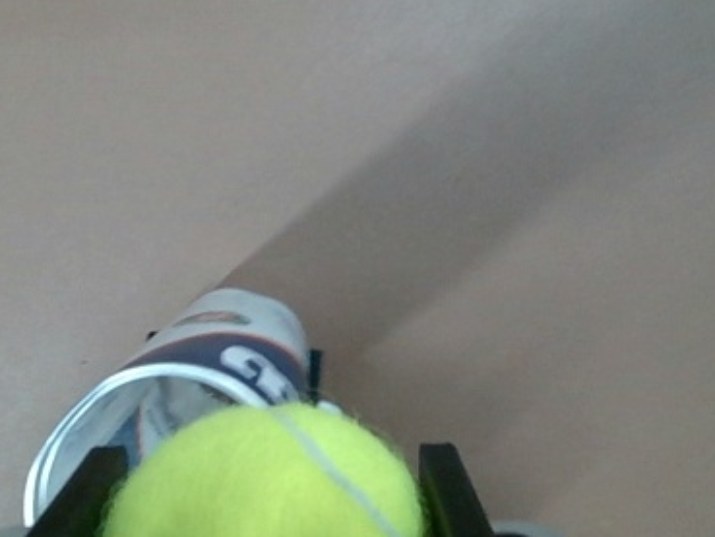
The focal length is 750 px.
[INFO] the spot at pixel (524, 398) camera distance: 0.418 m
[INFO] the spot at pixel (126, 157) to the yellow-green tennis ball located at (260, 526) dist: 0.313 m
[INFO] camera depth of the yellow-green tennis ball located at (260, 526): 0.117 m
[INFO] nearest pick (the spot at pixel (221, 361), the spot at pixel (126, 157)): the spot at pixel (221, 361)
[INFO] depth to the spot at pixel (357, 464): 0.128 m
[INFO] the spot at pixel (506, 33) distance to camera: 0.389 m
